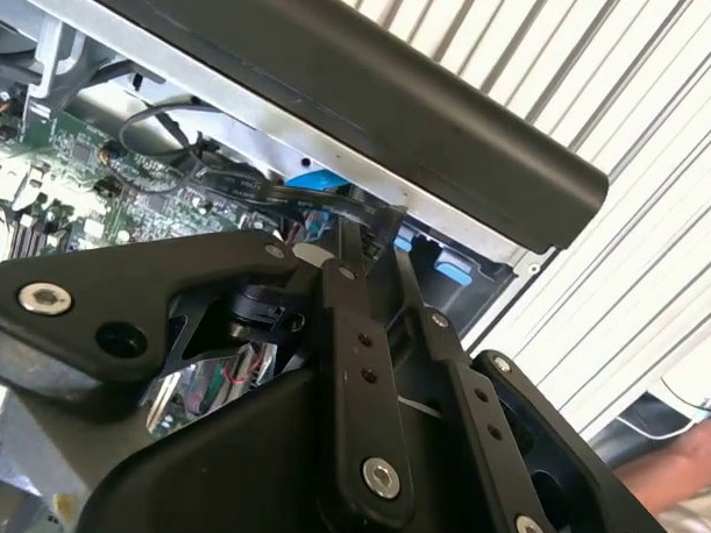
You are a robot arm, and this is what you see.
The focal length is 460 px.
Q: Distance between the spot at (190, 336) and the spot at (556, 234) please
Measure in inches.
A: 5.6 in.
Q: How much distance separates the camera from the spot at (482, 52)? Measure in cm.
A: 31.1 cm.
